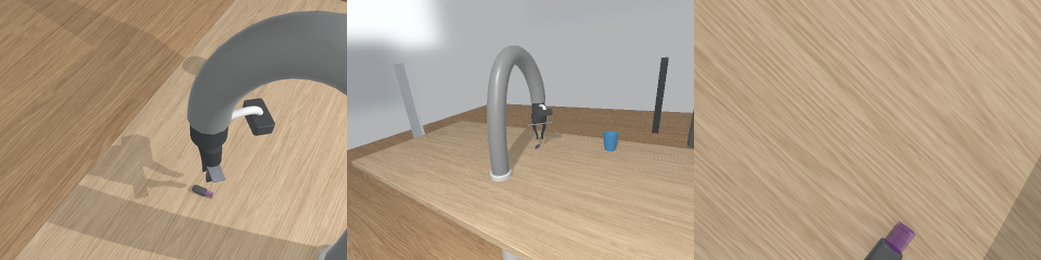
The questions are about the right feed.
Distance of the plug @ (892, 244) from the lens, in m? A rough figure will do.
I'd say 0.19 m.
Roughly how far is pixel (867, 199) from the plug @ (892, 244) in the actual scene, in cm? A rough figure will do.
My estimate is 3 cm.
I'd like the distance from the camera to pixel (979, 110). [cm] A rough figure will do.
Pixel (979, 110) sits about 20 cm away.
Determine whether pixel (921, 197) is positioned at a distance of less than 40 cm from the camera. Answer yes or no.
yes
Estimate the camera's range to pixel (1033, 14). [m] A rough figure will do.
Estimated at 0.20 m.
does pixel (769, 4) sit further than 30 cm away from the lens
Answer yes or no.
no
